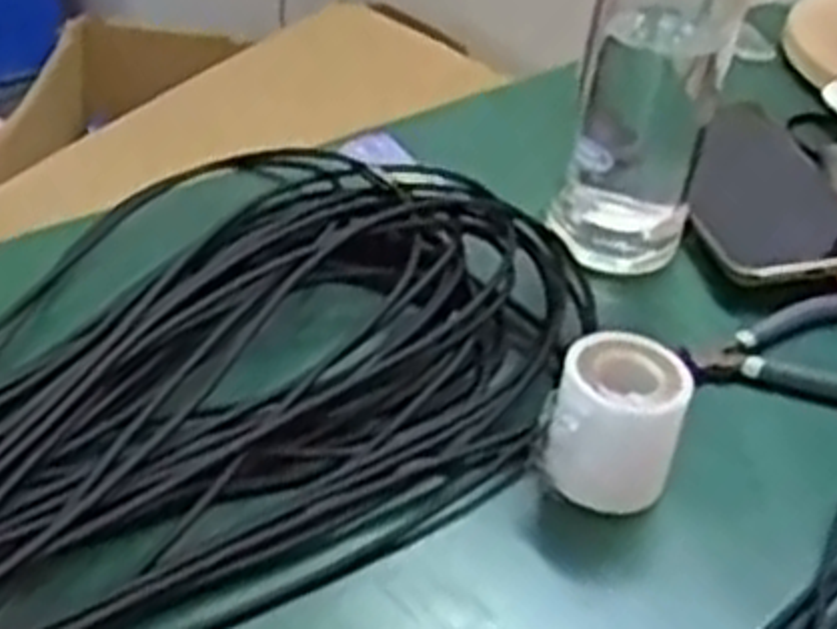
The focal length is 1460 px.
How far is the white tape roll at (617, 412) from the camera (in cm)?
56.7
